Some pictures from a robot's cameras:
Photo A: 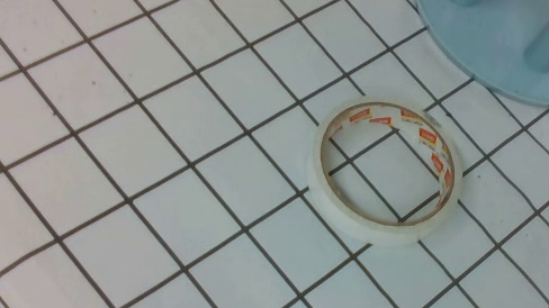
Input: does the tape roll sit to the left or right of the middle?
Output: Right
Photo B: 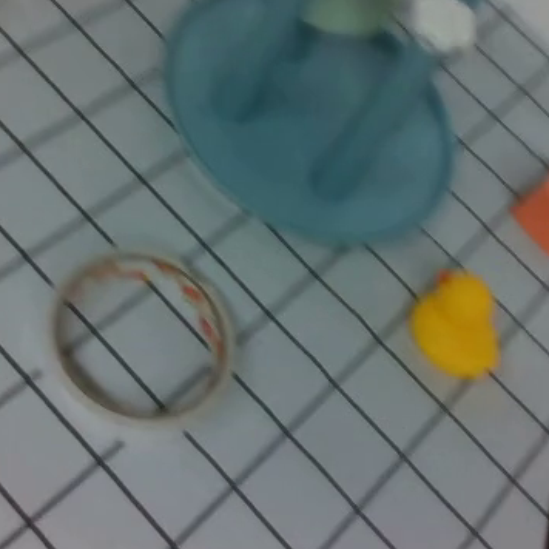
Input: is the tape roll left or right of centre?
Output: Left
